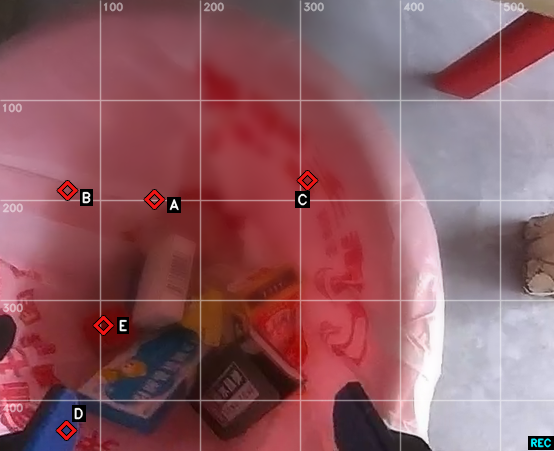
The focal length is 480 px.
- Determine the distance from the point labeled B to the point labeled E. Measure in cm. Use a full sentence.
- Measured in 3D, the distance from the point labeled B to the point labeled E is 11.6 cm.
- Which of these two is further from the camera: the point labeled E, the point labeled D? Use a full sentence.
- Comparing how far the point labeled E and the point labeled D are from the camera, the farther is the point labeled E.
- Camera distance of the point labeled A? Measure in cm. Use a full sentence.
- From where the picture was taken, the point labeled A is about 34.0 cm away.
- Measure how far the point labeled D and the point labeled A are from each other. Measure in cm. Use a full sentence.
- In the real scene, the point labeled D and the point labeled A are separated by 25.5 cm, point to point.
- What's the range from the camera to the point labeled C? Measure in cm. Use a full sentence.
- Looking through the camera, the point labeled C is about 24.5 cm away.
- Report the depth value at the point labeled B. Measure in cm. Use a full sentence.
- The distance from the camera to the point labeled B is 28.4 cm.
